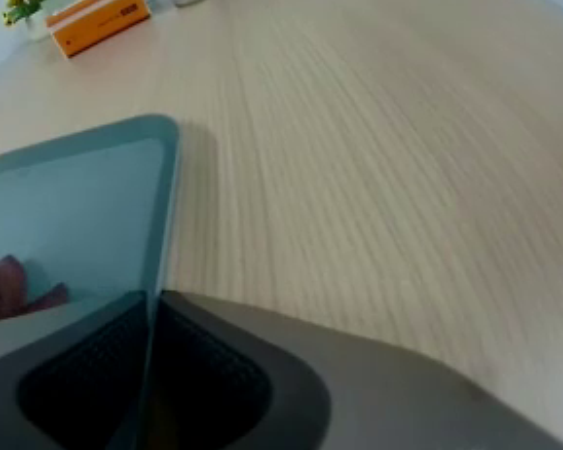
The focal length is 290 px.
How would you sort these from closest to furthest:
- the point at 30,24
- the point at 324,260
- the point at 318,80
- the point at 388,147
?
the point at 324,260
the point at 388,147
the point at 318,80
the point at 30,24

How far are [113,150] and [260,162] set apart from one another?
0.323 feet

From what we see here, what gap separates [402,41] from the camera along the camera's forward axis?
19.9cm

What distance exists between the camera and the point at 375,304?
4.40 inches

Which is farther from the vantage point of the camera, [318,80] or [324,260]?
[318,80]

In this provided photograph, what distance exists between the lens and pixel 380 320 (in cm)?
10.9

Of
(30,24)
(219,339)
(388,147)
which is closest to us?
(219,339)

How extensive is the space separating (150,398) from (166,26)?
15.46 inches

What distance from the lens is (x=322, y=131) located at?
16.1cm

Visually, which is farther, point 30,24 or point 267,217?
point 30,24

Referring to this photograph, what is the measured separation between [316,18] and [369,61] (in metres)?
0.095

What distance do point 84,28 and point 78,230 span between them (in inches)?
14.85

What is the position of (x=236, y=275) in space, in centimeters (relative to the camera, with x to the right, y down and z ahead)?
(-1.7, 2.1, 12.2)

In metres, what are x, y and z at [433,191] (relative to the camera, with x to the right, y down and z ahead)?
(0.066, -0.012, 0.133)

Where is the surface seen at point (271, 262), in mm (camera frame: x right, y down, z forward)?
(-4, 15, 124)

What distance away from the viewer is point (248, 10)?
28.2cm

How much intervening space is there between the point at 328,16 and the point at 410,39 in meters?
0.084

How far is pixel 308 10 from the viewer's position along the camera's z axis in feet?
0.832

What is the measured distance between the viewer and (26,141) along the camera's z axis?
0.644 feet

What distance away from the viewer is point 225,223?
136mm

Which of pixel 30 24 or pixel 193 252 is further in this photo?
pixel 30 24

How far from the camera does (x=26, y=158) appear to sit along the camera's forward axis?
0.525 feet

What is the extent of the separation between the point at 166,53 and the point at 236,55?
0.295ft
